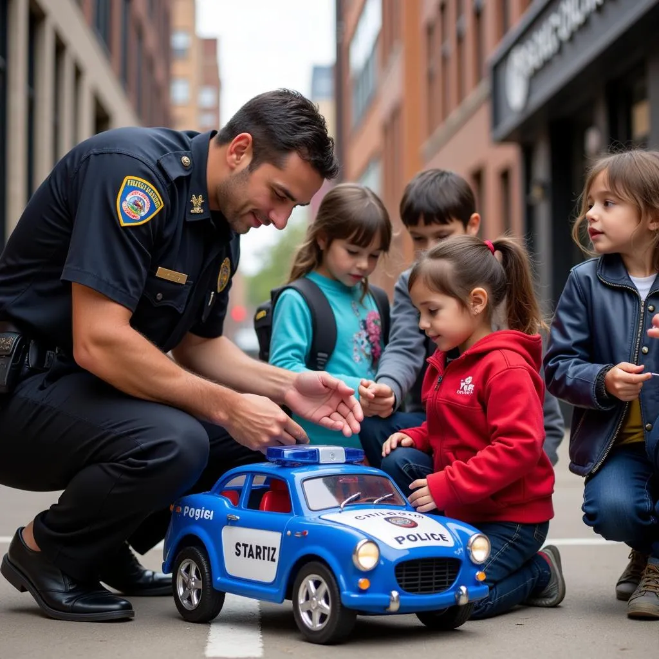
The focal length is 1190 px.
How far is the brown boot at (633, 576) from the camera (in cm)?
480.1
